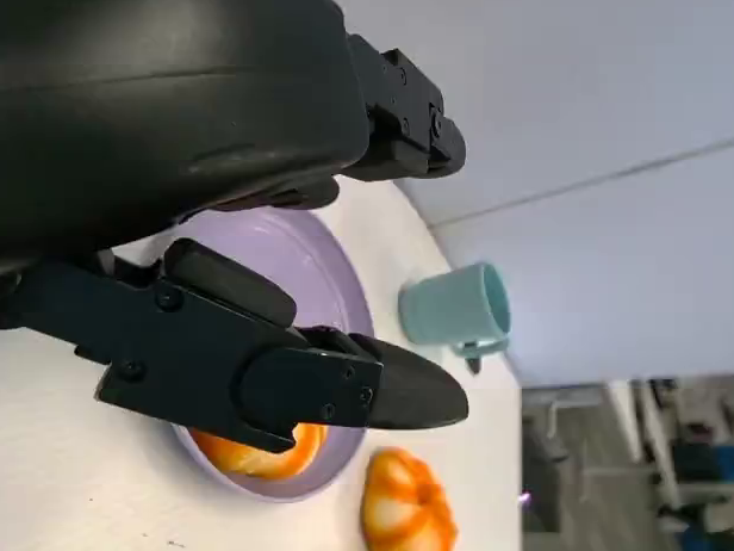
the spot at (x=596, y=85) camera distance: 16.8 inches
distance camera to the spot at (x=553, y=210): 21.1 inches
depth gap the spot at (x=593, y=499) vs the spot at (x=48, y=406): 109.5 inches
lens-to-spot at (x=501, y=491) distance: 23.8 inches
the spot at (x=13, y=487) z-depth: 7.4 inches
the spot at (x=593, y=499) / the spot at (x=501, y=491) distance: 116.4 inches
the spot at (x=335, y=242) z distance from camera: 14.8 inches
est. distance the spot at (x=596, y=85) to the spot at (x=13, y=487): 19.7 inches
